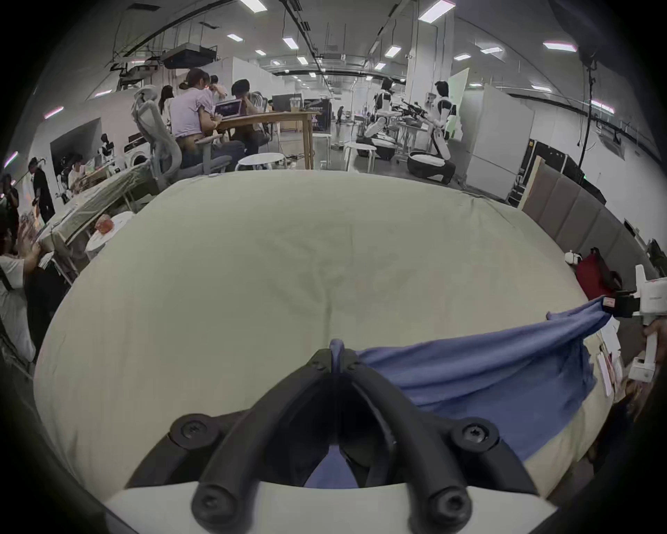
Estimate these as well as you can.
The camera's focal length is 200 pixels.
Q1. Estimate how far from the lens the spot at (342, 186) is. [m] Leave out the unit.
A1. 0.645

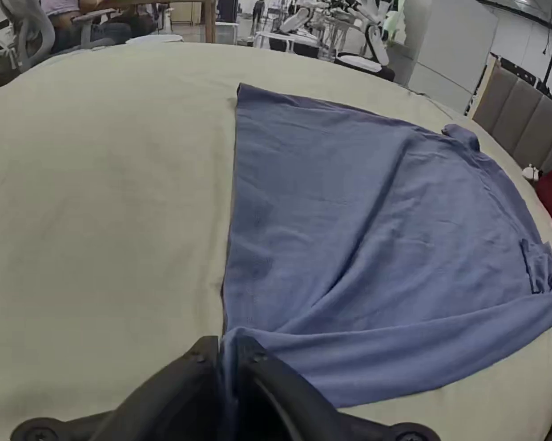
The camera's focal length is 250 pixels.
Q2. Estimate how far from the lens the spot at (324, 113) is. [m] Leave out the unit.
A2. 0.378

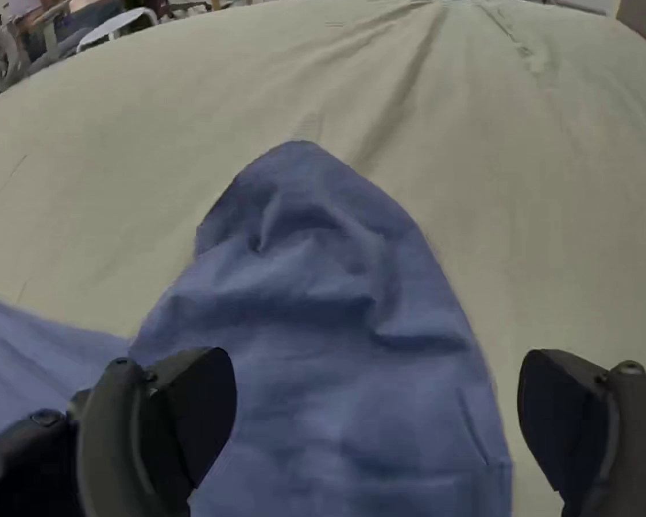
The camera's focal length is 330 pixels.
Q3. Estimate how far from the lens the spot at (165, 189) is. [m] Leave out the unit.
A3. 0.250

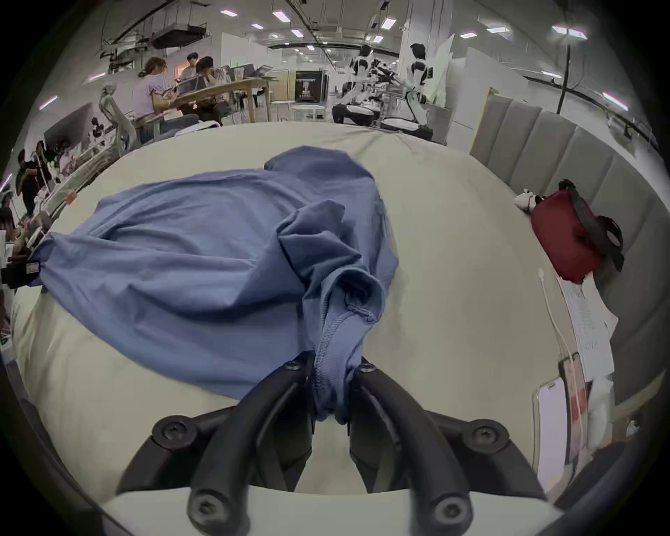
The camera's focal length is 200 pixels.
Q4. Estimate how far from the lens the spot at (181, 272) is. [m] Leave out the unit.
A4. 0.148

